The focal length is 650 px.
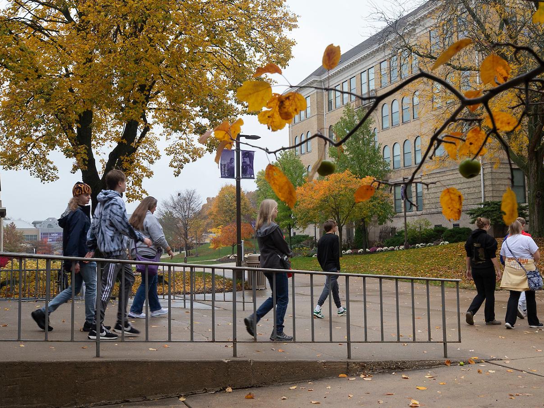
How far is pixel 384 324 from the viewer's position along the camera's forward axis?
9.56m

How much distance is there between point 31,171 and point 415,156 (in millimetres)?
33134

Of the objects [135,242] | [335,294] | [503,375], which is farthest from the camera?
[335,294]

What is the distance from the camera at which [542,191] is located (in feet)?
87.8

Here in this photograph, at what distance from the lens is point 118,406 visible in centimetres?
533

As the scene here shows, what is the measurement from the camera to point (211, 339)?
6960 mm

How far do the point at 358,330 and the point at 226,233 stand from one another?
66.1 meters

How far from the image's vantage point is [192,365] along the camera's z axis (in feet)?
18.6

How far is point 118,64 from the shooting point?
16407 millimetres

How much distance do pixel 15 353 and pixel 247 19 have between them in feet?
53.9

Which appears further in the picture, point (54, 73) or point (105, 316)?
point (54, 73)

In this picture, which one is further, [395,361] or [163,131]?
[163,131]

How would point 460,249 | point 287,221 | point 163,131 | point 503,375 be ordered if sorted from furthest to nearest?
point 287,221
point 460,249
point 163,131
point 503,375

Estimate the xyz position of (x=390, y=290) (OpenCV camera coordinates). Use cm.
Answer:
(204, 149, 1108)

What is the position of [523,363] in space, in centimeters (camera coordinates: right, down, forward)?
(265, 168, 668)

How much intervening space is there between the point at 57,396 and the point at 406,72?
134 ft

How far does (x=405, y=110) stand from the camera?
50.0 meters

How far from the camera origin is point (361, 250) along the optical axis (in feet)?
150

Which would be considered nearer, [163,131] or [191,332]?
[191,332]

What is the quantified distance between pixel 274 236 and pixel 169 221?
2759 inches

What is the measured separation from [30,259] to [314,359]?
2778mm

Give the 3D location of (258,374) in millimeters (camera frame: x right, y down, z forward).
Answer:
(-122, 1546, 5899)

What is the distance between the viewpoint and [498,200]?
38490 mm
